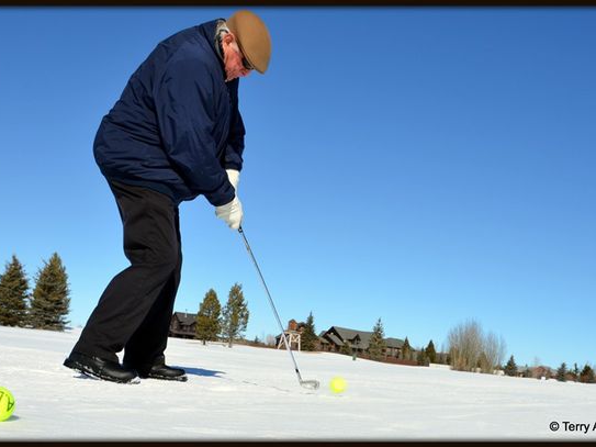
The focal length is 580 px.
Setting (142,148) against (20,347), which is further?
(20,347)

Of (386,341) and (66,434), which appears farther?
(386,341)

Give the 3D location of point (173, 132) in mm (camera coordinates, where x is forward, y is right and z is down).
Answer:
(2806, -600, -440)

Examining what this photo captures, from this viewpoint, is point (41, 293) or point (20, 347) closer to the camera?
point (20, 347)

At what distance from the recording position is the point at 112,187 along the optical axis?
10.1 ft

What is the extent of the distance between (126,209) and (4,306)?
2197 cm

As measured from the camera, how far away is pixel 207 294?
26627mm

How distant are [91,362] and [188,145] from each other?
1.12 meters

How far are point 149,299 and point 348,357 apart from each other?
547 inches

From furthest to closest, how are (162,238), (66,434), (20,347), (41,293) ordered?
1. (41,293)
2. (20,347)
3. (162,238)
4. (66,434)

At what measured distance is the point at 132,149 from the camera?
9.63 feet

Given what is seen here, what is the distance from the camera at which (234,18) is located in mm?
3096

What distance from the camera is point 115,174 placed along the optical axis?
2.99 metres

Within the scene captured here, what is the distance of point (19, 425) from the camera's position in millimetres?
1414

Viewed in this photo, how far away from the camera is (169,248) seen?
2922 millimetres

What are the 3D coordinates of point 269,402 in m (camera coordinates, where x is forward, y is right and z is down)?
(2.42, -0.12, 0.74)

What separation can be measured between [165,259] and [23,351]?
174 centimetres

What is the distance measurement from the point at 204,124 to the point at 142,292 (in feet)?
2.88

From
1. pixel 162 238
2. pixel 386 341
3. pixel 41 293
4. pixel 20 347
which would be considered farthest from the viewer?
pixel 386 341

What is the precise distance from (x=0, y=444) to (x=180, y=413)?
76 cm

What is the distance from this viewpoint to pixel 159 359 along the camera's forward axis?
11.1 ft

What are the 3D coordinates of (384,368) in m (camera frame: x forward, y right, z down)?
(9.70, 1.44, 2.41)

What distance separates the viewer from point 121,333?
2.76 m
